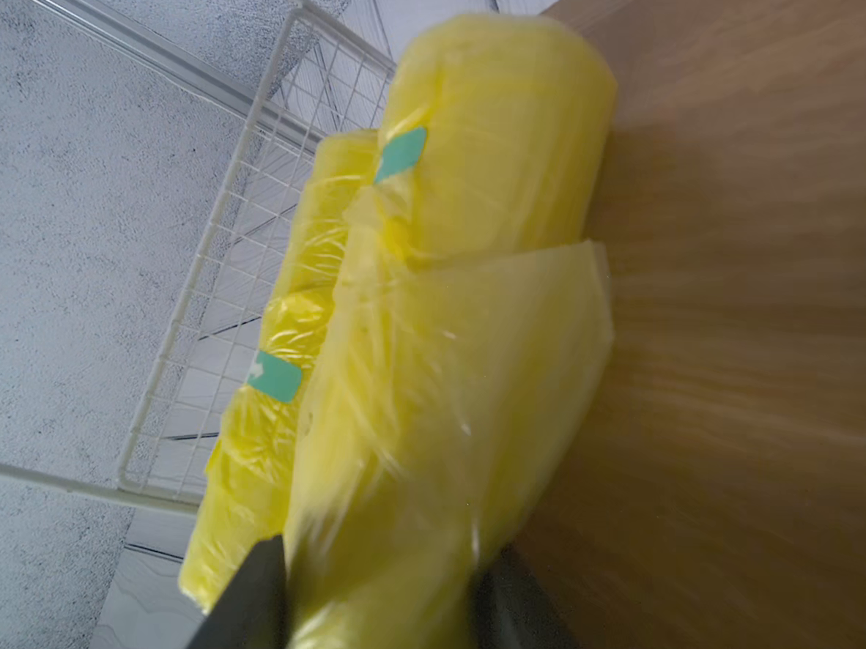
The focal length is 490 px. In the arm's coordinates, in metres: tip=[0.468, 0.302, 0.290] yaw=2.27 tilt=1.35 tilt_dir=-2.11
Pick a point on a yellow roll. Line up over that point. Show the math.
Yellow roll: pixel (250, 460)
Going straight down, the gripper lands at: (499, 574)
Error right in the picture: about -0.045 m
Error up in the picture: about 0.027 m
Picture right, in the arm's axes = (cos(yaw), sin(yaw)) = (cos(2.27), sin(2.27)) = (-0.644, 0.765)
Picture up, in the arm's axes = (-sin(yaw), cos(yaw)) = (-0.765, -0.644)
Move = error right * picture right + error up * picture up = -0.045 * (-0.644, 0.765) + 0.027 * (-0.765, -0.644) = (0.008, -0.052) m
New position = tip + move = (0.468, 0.302) + (0.008, -0.052) = (0.476, 0.250) m
Length of the move = sqrt(0.008^2 + (-0.052)^2) = 0.053 m
Already lined up (within 0.02 m)? 0.053 >= 0.02, so no
